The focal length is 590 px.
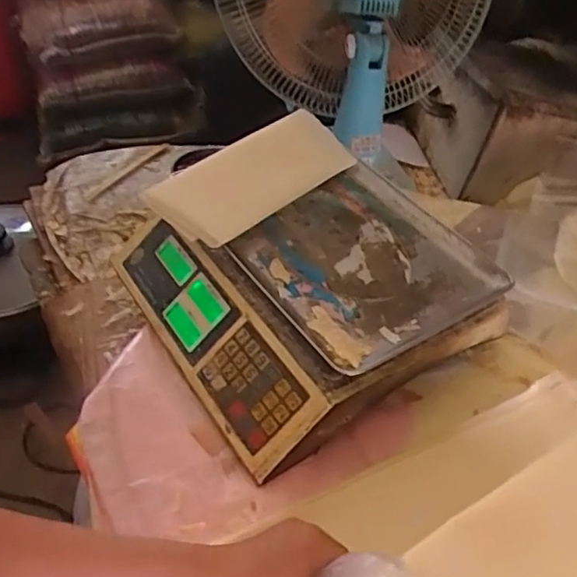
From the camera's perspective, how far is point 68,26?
5.751 feet

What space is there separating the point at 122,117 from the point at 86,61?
0.593 feet

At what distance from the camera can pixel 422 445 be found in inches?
22.47

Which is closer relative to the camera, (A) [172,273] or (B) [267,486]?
(B) [267,486]

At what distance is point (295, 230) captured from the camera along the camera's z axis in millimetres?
663

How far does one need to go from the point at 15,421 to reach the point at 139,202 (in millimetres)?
573

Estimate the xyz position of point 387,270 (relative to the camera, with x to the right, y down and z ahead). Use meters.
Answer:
(0.105, -0.019, 0.628)

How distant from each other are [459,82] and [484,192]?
0.691 ft

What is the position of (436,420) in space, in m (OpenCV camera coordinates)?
(0.150, 0.134, 0.599)

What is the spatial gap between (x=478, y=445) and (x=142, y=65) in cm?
156.1

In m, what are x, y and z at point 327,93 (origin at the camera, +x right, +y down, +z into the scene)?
(0.060, -0.299, 0.910)

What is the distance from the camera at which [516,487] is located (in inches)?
16.61

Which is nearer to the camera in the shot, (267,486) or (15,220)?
(267,486)

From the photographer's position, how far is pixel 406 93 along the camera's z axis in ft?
3.153

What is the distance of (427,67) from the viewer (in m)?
0.946

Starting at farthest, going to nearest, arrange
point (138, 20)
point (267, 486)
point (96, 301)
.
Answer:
point (138, 20) → point (96, 301) → point (267, 486)

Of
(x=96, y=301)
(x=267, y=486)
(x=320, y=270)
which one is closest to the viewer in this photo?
(x=267, y=486)

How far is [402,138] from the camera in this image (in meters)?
1.184

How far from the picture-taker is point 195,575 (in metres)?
0.393

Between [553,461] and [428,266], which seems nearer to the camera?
[553,461]

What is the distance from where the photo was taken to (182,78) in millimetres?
1778

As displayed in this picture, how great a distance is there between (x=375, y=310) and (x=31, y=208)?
66.7 centimetres

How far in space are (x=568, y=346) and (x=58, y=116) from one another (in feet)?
5.373
